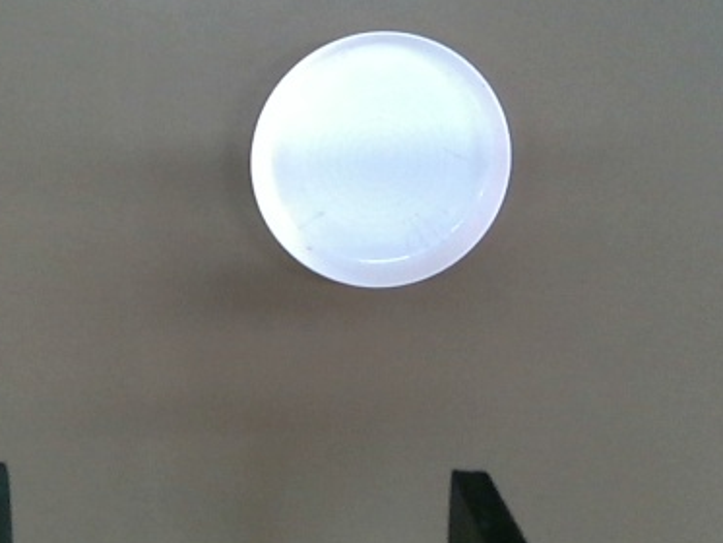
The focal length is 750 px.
Is the arm lined up on the white plate at pixel (382, 134), give or take 2 in? Return JSON.
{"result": false}
what depth is the white plate at pixel (382, 134) at
Use inches. Return JSON.
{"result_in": 21.4}
